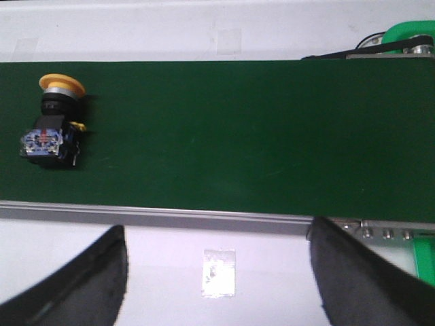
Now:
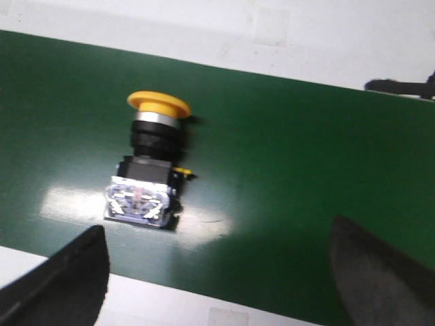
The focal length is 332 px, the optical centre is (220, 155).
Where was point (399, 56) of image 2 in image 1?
[327, 45]
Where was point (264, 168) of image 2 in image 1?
[225, 120]
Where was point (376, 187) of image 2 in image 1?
[306, 119]
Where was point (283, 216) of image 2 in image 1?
[243, 148]
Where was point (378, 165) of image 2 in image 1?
[306, 104]
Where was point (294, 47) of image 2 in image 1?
[247, 52]
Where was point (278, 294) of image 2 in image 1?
[245, 199]
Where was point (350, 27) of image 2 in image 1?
[287, 32]
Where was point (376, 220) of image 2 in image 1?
[309, 140]
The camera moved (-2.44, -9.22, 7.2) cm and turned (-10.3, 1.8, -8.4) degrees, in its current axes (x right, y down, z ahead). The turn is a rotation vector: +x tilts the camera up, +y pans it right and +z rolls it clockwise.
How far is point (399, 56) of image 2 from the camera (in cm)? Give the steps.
Same point in image 1: (327, 45)
Lens distortion: small
With the camera's turn undone = (327, 45) rotated by (10.3, -1.8, 8.4) degrees = (344, -6)
Parallax in y = -6 - 56 = -62 px
Pixels from centre = -6 - 155 = -161 px
Depth = (focal length · move down - pixels from centre · move ahead) / parallax = (332 · (-9.22) - (-161) · 7.2) / (-62) = (-3061.04 - (-1159.2)) / (-62) = -1901.84 / (-62) = 30.7 cm
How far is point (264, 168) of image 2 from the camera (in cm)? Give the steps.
Same point in image 1: (225, 120)
Lens distortion: small
With the camera's turn undone = (225, 120) rotated by (10.3, -1.8, 8.4) degrees = (224, 58)
Parallax in y = 58 - 168 = -110 px
Pixels from centre = 58 - 155 = -97 px
Depth = (focal length · move down - pixels from centre · move ahead) / parallax = (332 · (-9.22) - (-97) · 7.2) / (-110) = (-3061.04 - (-698.4)) / (-110) = -2362.64 / (-110) = 21.5 cm
